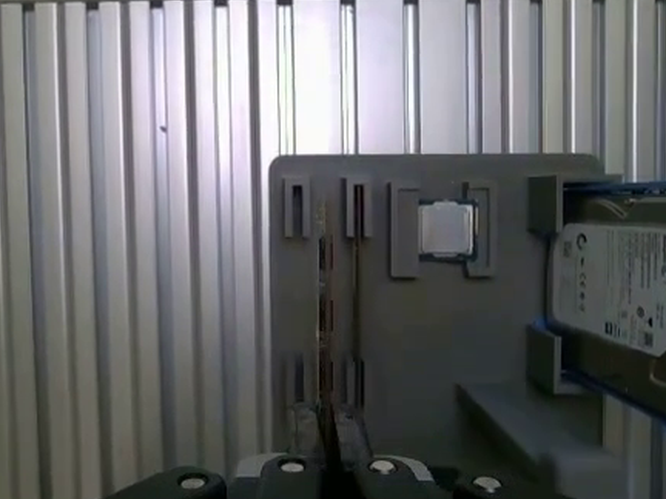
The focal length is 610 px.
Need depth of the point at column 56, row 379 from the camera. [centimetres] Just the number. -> 37.2
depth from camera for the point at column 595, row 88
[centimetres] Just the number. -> 39.3
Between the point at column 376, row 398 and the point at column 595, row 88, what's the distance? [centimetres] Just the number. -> 23.8
